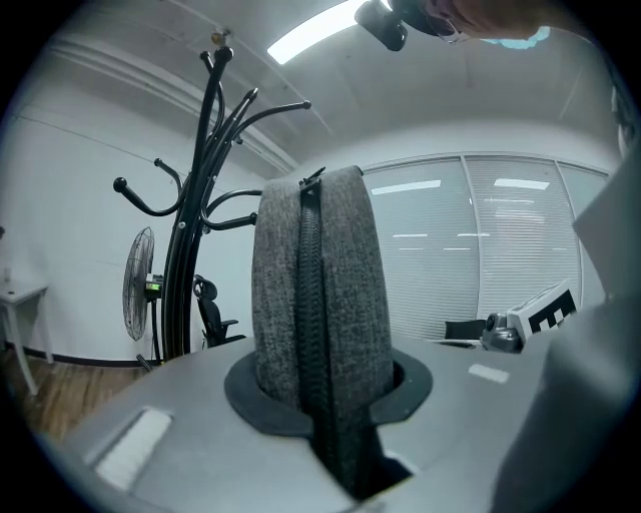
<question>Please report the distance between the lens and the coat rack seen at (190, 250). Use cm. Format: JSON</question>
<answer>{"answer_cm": 19.7}</answer>
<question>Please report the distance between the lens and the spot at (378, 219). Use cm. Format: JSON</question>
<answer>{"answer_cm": 128.0}</answer>
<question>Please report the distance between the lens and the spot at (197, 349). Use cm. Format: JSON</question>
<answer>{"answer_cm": 125.9}</answer>
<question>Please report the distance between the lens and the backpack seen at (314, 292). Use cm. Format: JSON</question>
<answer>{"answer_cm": 6.7}</answer>
